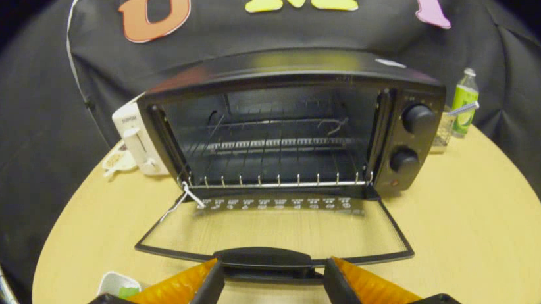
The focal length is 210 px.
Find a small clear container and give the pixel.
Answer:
[444,128]

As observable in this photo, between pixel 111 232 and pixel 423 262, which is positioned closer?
pixel 423 262

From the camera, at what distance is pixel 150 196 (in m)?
0.326

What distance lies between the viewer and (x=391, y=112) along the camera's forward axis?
0.595 ft

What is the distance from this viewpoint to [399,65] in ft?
0.709

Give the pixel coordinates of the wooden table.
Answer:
(476, 231)

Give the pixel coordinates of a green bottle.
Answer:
[464,102]

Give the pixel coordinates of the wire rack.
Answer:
(278, 168)

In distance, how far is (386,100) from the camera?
176 millimetres

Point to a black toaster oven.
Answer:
(298, 131)

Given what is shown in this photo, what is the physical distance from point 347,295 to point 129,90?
2.773 feet

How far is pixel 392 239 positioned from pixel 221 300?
21.2cm

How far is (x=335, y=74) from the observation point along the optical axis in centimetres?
17.0

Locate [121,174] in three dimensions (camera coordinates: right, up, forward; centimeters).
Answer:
(-35.2, -4.6, 40.6)

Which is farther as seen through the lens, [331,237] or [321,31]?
[321,31]

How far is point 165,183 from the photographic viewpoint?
356 millimetres

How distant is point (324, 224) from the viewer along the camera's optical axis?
0.241 m

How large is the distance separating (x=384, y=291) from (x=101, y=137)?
1.016 m

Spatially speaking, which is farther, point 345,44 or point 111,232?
point 345,44

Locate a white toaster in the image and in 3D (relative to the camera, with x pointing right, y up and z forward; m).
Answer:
[135,137], at (-0.227, 0.036, 0.304)

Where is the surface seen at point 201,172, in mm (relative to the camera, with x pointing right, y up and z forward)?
(-103, -33, 304)

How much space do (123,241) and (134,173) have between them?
0.694 ft

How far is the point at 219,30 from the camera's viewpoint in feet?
1.738
